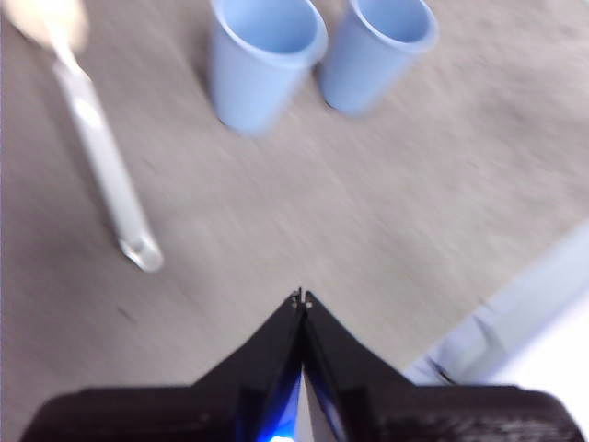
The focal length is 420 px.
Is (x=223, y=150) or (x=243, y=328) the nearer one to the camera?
(x=243, y=328)

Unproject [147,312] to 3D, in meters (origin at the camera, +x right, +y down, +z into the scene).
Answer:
(-0.111, 0.066, 0.304)

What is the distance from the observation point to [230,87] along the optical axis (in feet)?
1.106

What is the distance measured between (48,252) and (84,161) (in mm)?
78

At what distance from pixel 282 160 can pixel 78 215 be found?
0.585 ft

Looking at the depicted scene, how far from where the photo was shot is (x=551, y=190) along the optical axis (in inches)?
20.11

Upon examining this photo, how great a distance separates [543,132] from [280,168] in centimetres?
38.1

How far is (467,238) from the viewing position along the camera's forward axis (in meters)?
0.435

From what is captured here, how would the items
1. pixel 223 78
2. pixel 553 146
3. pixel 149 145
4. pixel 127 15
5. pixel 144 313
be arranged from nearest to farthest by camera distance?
1. pixel 144 313
2. pixel 223 78
3. pixel 149 145
4. pixel 127 15
5. pixel 553 146

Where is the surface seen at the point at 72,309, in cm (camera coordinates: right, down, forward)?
(-15.7, 6.1, 28.9)

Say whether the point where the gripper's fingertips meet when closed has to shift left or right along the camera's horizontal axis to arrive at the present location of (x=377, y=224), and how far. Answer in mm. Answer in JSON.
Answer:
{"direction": "right", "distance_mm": 74}

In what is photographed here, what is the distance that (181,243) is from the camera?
332 mm

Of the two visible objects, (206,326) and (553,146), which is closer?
(206,326)

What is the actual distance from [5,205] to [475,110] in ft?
1.640

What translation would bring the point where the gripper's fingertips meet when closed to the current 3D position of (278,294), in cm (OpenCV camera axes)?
(-1.9, 3.3, 21.0)

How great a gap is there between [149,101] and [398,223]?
0.848 feet

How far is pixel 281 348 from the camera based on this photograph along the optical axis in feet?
0.307

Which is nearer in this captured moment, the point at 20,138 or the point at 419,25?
the point at 20,138

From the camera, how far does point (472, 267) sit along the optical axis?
421 mm

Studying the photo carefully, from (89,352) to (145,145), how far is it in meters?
0.170

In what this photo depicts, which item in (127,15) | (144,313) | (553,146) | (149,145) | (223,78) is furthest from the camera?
(553,146)

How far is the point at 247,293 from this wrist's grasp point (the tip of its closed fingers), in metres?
0.208

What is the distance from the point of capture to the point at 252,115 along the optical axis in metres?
0.362

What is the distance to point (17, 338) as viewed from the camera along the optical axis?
27.2cm

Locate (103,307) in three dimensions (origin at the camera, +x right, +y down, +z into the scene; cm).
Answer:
(-13.9, 6.0, 29.6)

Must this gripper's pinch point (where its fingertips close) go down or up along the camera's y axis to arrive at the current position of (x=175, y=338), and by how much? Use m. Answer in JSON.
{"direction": "down", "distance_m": 0.058}

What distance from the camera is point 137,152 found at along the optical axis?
13.79 inches
